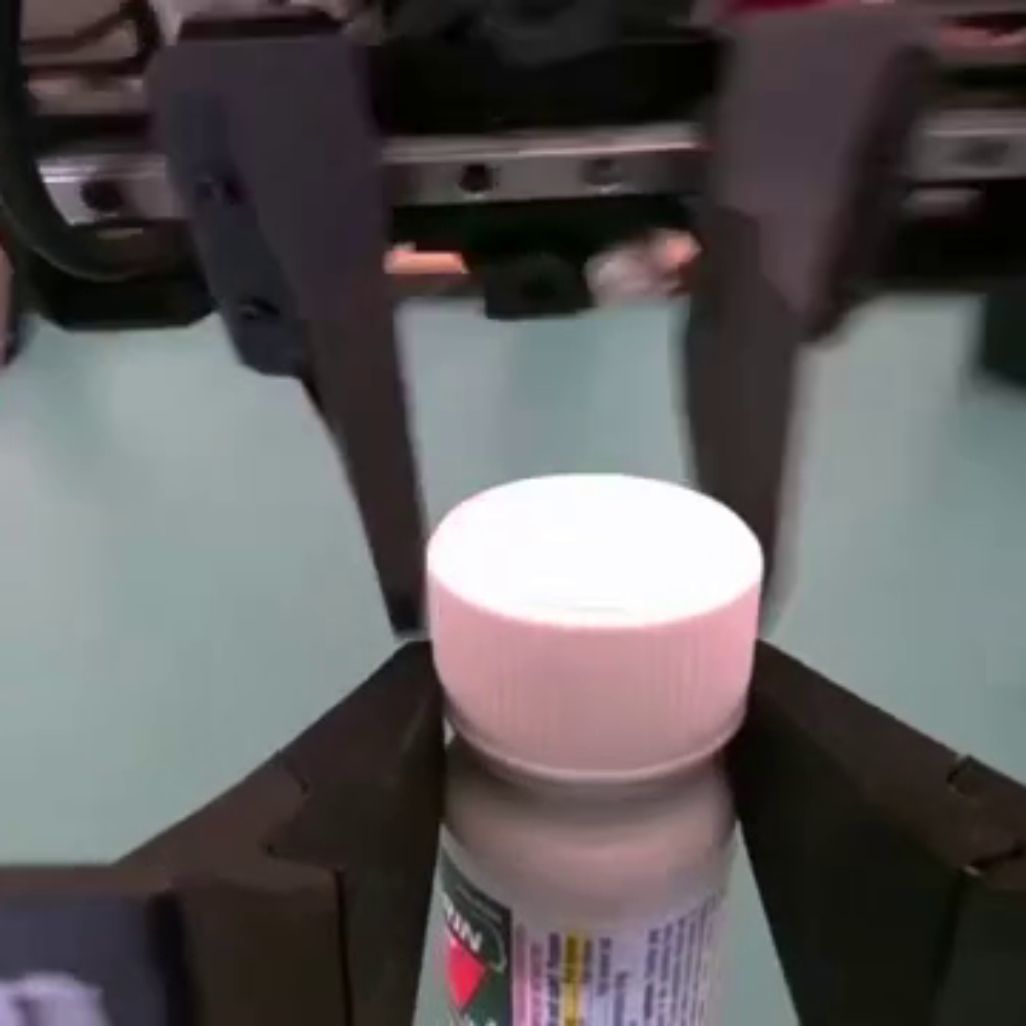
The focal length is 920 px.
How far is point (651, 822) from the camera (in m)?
0.088
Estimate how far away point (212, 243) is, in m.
0.136
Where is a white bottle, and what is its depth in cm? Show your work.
Pixel: (594, 568)
Endpoints: (451, 750), (719, 750)
Size in pixels = 719 - 451 = 268 px
Real size ~ 2.6 cm
Depth = focal length * real size / size in pixels = 920 * 2.6 / 268 = 8.9 cm
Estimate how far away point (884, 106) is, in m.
0.112
